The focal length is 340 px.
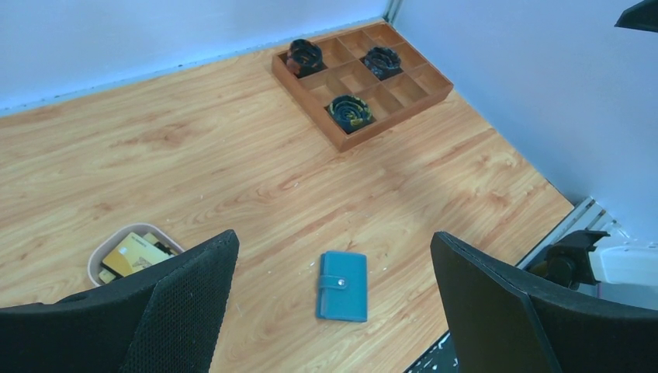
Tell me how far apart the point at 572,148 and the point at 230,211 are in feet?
2.54

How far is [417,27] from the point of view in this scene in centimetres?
96.2

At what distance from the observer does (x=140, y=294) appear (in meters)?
0.07

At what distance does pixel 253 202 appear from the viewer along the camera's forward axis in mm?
586

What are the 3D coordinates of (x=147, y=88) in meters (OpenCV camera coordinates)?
(-0.372, -0.201, 0.659)

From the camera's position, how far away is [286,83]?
28.56 inches

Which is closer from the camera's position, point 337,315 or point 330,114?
point 337,315

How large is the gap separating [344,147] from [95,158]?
1.438 feet

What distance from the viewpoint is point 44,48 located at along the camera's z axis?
54.2 cm

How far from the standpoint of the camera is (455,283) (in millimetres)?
115

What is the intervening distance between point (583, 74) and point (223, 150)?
2.473 feet

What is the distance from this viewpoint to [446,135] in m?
0.78

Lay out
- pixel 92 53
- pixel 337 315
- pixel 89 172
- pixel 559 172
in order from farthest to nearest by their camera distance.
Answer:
pixel 559 172 > pixel 92 53 > pixel 89 172 > pixel 337 315

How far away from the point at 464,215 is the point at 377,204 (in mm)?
184

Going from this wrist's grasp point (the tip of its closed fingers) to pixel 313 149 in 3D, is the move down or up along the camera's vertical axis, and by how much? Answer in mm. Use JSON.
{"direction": "up", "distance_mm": 99}

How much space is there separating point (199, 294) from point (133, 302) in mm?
35

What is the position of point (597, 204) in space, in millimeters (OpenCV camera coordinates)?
(614, 35, 775)

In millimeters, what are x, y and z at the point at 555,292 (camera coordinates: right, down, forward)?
(51, 24, 77)

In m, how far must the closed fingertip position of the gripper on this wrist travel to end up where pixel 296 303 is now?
0.40

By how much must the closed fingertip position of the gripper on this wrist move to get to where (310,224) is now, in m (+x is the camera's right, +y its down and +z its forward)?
(-0.042, 0.041, 0.440)

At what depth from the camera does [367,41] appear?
2.818 ft

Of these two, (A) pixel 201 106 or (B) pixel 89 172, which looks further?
(A) pixel 201 106

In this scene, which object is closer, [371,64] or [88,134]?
[88,134]

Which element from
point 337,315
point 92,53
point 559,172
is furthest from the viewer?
point 559,172

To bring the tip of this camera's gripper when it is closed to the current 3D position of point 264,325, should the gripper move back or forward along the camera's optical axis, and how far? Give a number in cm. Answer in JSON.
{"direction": "forward", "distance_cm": 34.2}

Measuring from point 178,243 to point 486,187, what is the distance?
613 millimetres

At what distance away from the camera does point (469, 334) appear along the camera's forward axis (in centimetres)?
10.5
